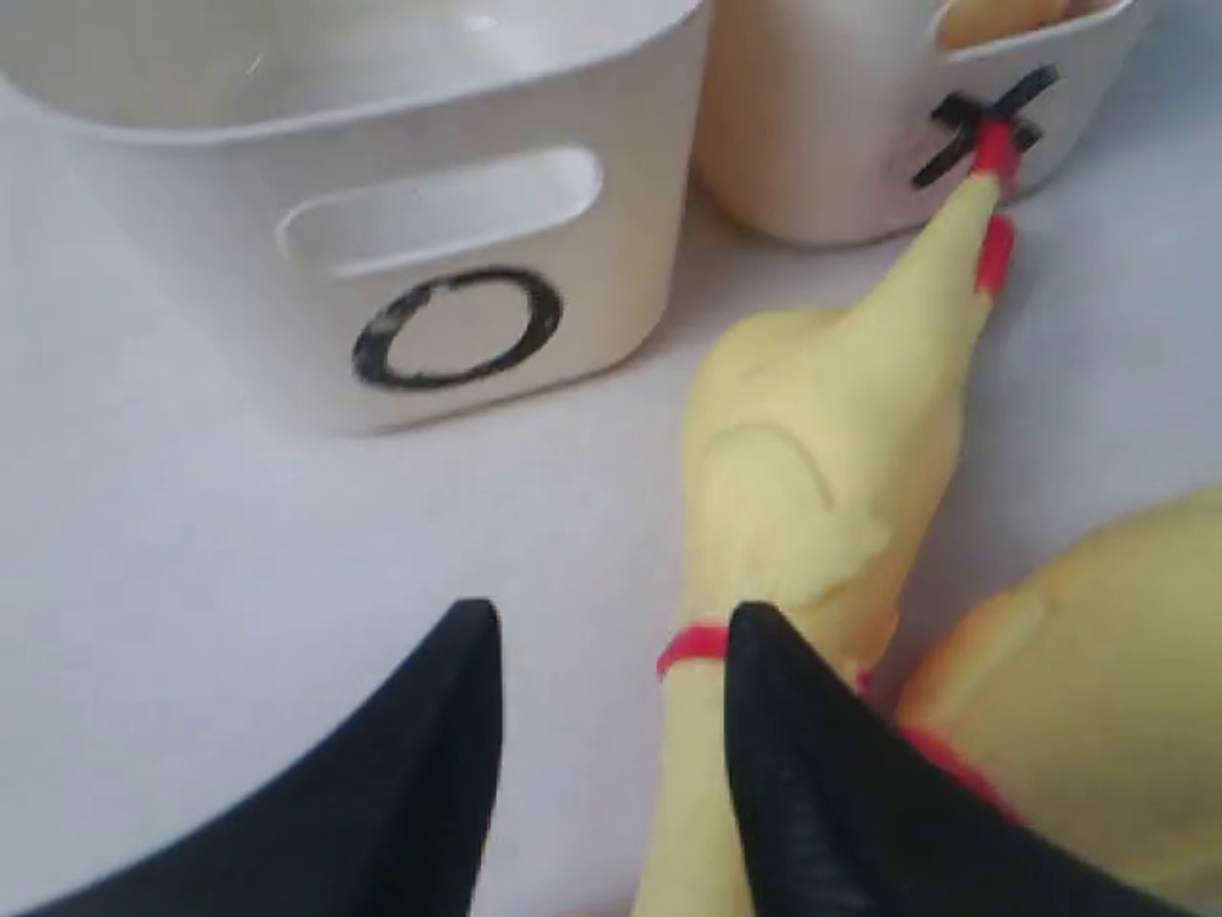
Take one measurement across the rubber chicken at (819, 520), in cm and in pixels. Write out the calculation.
Actual size ≈ 6.0 cm
Endpoints: (683, 485), (918, 546)
Size in the image = √((918 − 683)² + (546 − 485)²) = 243 px
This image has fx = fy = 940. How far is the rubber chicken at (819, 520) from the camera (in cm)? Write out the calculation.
Distance from the camera = focal length × actual size / size in the image = 940 × 6.0 / 243 = 23.2 cm
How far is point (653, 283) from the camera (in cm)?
30.6
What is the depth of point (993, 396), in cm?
33.2
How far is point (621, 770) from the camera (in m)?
0.26
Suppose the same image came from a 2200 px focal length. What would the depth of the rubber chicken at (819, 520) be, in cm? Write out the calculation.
Distance from the camera = focal length × actual size / size in the image = 2200 × 6.0 / 243 = 54.3 cm
